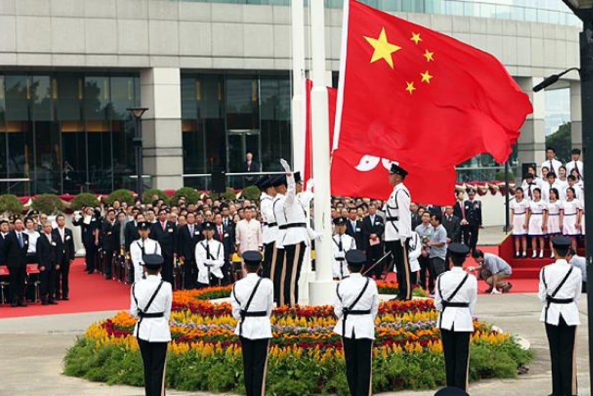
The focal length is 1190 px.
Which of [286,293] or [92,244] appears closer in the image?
[286,293]

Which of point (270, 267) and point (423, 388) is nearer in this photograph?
point (423, 388)

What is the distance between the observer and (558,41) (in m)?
53.6

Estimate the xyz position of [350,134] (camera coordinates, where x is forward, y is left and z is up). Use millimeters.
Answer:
(16438, -740, 876)

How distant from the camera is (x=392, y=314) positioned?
16172mm

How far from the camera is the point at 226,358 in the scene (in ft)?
47.8

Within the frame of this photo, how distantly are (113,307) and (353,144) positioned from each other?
938 cm

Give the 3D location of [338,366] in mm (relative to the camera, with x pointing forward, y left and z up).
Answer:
(14258, -503, -2003)

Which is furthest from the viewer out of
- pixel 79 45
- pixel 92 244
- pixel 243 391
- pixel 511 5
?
pixel 511 5

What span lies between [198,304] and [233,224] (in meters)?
8.82

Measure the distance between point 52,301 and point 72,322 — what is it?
3.82 metres

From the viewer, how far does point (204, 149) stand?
1785 inches

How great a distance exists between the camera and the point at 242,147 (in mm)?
46062

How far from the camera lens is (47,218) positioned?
28828 millimetres

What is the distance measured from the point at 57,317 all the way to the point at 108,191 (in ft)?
69.2

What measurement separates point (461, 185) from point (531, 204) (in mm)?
17216

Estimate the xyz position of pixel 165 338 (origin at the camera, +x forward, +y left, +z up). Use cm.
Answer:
(1277, 140, -150)

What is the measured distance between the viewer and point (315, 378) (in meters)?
14.2

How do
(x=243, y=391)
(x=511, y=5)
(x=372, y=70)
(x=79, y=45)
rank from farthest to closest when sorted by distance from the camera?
(x=511, y=5)
(x=79, y=45)
(x=372, y=70)
(x=243, y=391)

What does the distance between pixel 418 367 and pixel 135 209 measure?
14.2 meters

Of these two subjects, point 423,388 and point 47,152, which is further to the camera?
point 47,152

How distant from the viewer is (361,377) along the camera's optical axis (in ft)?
42.7

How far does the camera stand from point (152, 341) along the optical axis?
1273cm
